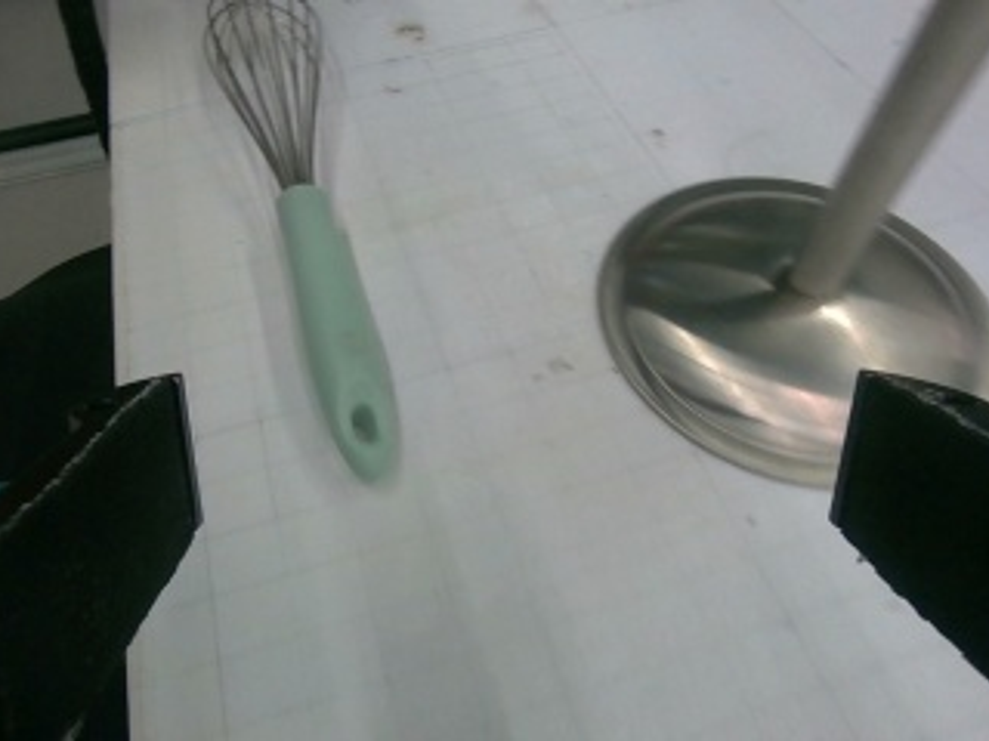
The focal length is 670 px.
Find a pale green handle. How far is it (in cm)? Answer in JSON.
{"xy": [338, 331], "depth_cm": 23.7}
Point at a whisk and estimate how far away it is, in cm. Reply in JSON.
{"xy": [261, 32], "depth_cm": 38.9}
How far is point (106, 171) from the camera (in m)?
1.313
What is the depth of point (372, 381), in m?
0.231
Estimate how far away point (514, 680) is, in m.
0.194
